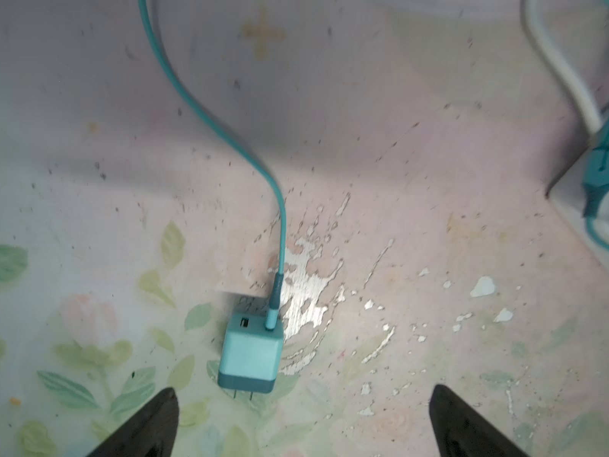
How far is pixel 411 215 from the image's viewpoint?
182 millimetres

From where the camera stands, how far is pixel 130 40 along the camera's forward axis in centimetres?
14.5

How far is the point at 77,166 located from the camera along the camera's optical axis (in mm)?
156

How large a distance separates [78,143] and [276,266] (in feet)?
0.448

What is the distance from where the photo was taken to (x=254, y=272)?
18.1 cm

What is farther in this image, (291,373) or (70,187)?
(291,373)

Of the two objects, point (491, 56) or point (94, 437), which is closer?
point (491, 56)

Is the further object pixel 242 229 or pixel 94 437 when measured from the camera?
pixel 94 437

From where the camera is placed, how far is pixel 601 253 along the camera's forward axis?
0.204 meters

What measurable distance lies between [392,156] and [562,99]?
116 mm

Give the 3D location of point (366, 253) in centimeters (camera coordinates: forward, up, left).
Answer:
(18.5, -1.8, -4.5)

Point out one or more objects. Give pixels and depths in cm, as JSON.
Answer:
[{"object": "loose mint plug", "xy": [250, 355], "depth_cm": 16.7}, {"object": "floral mat", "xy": [460, 197], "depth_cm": 18.3}]

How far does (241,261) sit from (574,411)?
0.353m

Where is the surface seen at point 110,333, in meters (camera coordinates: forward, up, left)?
(0.181, -0.072, 0.141)

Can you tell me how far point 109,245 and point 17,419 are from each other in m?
0.162

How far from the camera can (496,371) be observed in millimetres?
223

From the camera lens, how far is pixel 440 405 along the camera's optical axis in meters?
0.081

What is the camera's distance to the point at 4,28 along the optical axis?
0.455 ft
